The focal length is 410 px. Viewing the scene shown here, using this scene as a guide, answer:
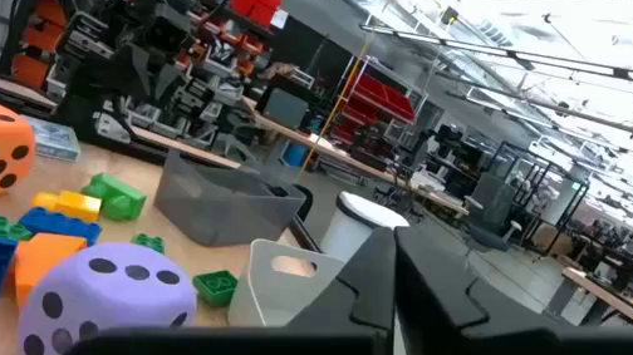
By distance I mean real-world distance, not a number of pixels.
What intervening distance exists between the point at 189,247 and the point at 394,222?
75.92 inches

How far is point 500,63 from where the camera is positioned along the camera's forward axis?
16.153ft

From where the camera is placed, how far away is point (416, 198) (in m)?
3.00

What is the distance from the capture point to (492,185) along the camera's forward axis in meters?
4.14

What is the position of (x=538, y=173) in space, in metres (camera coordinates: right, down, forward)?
(2.691, -0.045, 4.695)

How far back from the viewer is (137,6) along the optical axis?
559mm

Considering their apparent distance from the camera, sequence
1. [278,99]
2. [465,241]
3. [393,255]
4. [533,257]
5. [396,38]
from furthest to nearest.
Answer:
[396,38]
[533,257]
[465,241]
[278,99]
[393,255]

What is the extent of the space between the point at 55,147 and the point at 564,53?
16.713 ft

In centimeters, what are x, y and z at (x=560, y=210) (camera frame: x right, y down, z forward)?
(285.8, 38.4, 450.2)

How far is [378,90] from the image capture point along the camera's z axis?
4665 mm

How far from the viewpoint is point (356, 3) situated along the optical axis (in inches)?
192.08

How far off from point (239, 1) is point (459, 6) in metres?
3.36

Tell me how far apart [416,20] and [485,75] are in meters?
1.13

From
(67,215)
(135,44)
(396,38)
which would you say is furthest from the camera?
(396,38)

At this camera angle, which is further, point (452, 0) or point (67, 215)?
point (452, 0)

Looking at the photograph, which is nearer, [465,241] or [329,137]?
[329,137]

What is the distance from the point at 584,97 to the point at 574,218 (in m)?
1.51

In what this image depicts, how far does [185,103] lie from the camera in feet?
1.98

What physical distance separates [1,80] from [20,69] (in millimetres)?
2043

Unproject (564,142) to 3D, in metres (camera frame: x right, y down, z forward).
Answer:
(3.145, -0.445, 4.865)

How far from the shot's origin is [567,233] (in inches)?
174.52

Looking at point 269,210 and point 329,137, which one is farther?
point 329,137

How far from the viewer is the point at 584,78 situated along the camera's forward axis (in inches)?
177.32
